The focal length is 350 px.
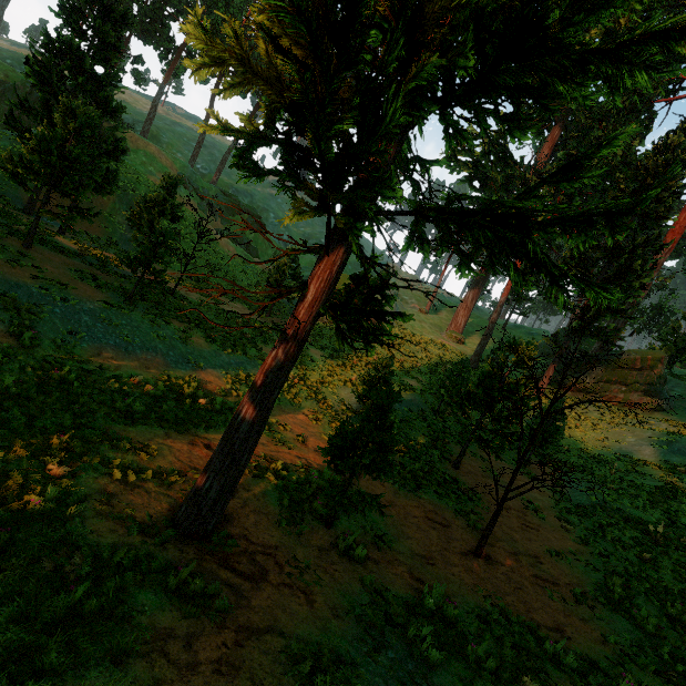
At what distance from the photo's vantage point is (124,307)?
1451 centimetres

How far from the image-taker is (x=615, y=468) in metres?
20.7

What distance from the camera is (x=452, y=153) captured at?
38.0 metres

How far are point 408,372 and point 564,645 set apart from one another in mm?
18478

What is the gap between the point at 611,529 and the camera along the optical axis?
43.9ft

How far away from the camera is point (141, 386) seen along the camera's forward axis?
11409 mm

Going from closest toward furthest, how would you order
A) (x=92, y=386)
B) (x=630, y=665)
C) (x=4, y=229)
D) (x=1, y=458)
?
(x=1, y=458) < (x=630, y=665) < (x=92, y=386) < (x=4, y=229)

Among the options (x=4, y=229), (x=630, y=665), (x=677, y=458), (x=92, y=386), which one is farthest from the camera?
(x=677, y=458)

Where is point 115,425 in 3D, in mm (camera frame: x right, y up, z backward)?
(-5602, -2017, -8802)

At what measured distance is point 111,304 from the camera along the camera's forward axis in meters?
14.0

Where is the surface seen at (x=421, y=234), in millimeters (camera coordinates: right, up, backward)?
(1449, 2001, -6489)

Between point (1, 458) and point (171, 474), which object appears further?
point (171, 474)

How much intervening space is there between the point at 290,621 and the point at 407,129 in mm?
8020

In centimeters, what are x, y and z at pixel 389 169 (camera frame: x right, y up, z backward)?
(83, 310, -626)

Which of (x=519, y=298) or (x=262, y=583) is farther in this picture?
(x=519, y=298)

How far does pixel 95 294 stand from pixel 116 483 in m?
10.4

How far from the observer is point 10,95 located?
3255cm

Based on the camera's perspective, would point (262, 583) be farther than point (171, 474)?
No

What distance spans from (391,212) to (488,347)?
138 feet

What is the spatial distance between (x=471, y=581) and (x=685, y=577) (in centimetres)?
792

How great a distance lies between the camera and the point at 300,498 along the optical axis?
29.7 feet

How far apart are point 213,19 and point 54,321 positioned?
49683mm

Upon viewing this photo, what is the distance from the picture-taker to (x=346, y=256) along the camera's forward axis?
630cm
